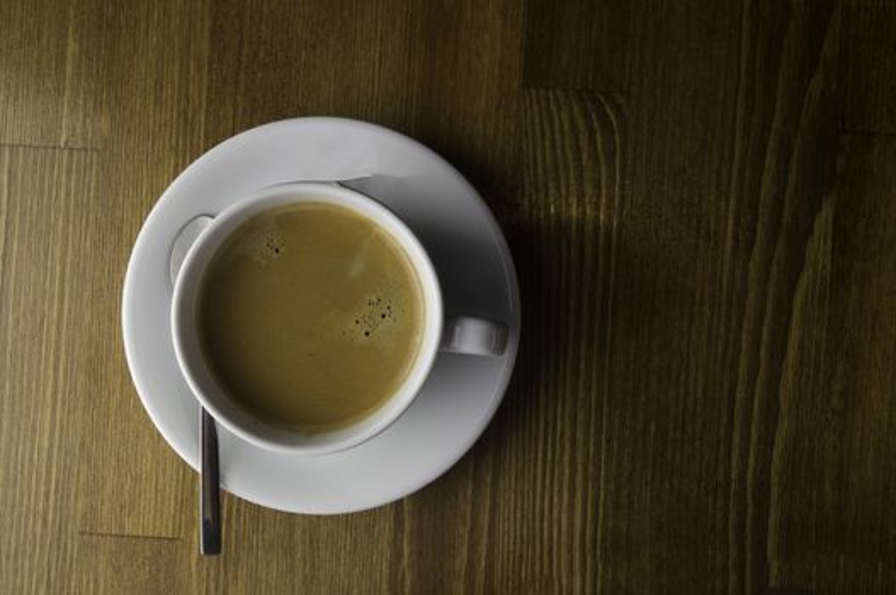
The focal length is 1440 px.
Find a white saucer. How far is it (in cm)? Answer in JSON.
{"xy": [456, 267], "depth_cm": 54.8}
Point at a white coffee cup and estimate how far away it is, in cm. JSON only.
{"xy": [420, 369], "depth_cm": 50.7}
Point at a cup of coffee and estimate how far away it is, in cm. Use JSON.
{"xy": [311, 318], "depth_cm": 52.8}
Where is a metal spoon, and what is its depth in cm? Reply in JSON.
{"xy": [206, 422], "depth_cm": 54.2}
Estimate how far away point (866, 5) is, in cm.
59.1
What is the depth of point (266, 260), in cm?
52.7
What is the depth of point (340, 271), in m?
0.529
